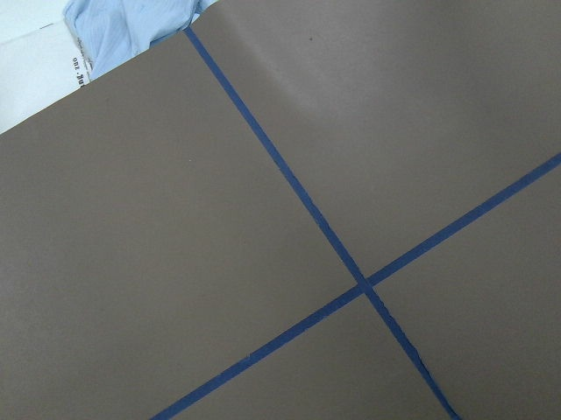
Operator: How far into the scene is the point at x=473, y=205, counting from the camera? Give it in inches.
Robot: 16.2 inches
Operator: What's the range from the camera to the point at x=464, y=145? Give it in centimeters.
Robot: 43.1 centimeters
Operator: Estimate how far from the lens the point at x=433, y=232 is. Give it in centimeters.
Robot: 40.8 centimeters
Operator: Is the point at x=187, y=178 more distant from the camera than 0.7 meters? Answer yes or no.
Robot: No
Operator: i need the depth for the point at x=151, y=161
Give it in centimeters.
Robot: 47.1 centimeters
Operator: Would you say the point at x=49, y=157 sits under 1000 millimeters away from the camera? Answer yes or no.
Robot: Yes
